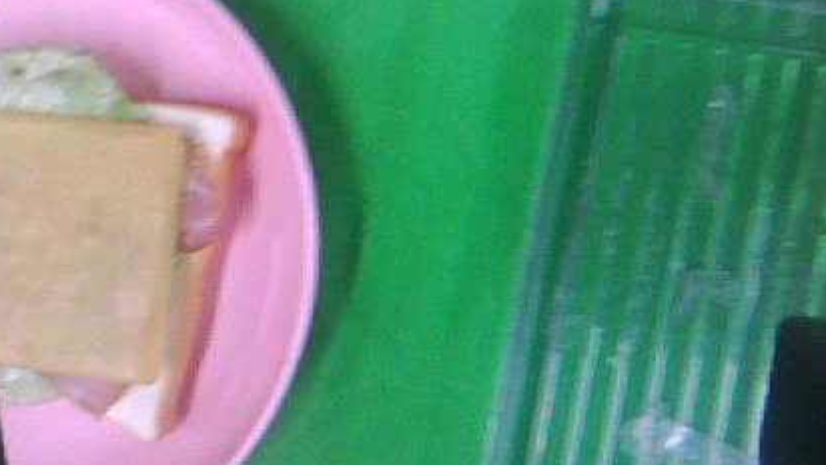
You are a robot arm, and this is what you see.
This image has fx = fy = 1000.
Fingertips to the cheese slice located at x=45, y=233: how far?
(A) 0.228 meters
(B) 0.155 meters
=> (A) 0.228 meters
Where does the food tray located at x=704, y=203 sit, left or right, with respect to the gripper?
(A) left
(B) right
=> (B) right
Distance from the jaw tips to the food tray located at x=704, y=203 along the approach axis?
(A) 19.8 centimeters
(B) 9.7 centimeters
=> (A) 19.8 centimeters
